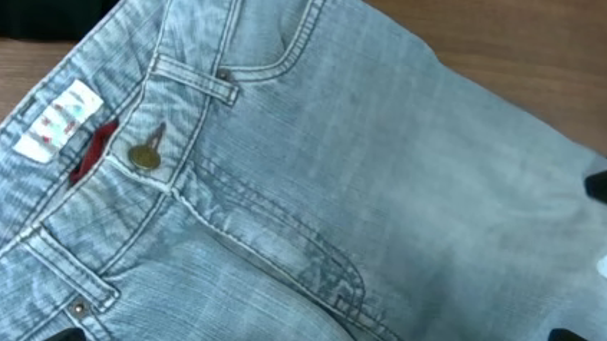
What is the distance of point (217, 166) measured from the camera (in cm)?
28.3

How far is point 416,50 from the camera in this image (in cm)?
34.0

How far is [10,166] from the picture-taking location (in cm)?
24.7

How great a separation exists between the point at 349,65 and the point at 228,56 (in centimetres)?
8.3

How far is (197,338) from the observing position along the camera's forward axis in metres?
0.253

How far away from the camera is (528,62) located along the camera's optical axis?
1.281 ft

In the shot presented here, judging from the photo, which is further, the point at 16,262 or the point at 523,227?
the point at 523,227

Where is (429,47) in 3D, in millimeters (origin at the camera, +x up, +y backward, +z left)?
(95, -361, -98)

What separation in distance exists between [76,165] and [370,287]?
188 millimetres

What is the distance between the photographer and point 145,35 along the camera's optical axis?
277 millimetres

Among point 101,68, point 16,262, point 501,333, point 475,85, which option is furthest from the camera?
point 475,85

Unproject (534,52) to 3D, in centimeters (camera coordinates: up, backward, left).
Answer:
(10.2, -39.5, -19.9)

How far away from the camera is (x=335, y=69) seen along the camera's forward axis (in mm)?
319

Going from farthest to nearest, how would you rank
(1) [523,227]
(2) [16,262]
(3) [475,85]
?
(3) [475,85]
(1) [523,227]
(2) [16,262]

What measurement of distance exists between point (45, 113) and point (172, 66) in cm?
7.3

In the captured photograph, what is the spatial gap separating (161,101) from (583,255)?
295 millimetres

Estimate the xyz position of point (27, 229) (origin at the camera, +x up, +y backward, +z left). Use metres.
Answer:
(-0.031, -0.243, 0.142)

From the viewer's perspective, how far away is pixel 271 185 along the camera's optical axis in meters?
0.291

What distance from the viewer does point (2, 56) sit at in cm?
27.0

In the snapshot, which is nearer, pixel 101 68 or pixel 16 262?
pixel 16 262

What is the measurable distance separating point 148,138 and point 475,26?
0.899 ft

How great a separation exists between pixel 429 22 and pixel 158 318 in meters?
0.290

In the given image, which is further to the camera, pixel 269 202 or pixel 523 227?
pixel 523 227
